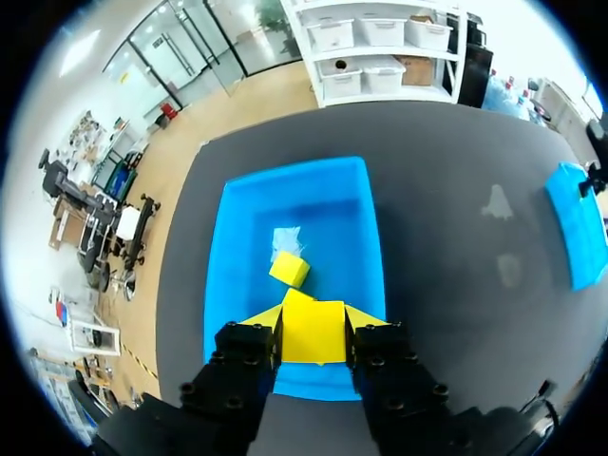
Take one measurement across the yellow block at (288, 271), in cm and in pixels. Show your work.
Actual size ≈ 3.0 cm
Opposite edges: (283, 282), (296, 256)
Size in pixels = √((296 − 283)² + (282 − 256)²) = 29 px
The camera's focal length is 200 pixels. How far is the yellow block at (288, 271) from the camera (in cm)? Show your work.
Distance from the camera = focal length × actual size ÷ size in pixels = 200 × 3.0 ÷ 29 = 20.7 cm
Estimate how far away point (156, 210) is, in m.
1.627
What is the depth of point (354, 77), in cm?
106.7
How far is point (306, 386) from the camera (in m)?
0.133
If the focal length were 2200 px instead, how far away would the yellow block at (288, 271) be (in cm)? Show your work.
Distance from the camera = focal length × actual size ÷ size in pixels = 2200 × 3.0 ÷ 29 = 227.6 cm
